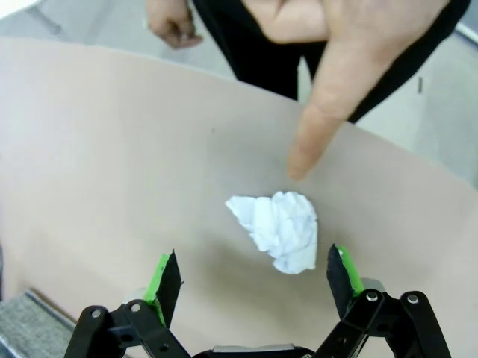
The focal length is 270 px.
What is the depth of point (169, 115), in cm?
22.4
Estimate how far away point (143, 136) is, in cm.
22.6
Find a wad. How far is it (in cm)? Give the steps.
Pixel: (278, 230)
Opposite edges: (256, 245), (311, 203)
Size in pixels = √((311 - 256)² + (245 - 203)²) = 69 px
Actual size ≈ 4.6 cm
Depth = focal length × actual size / size in pixels = 270 × 4.6 / 69 = 18.0 cm
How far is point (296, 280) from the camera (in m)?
0.196
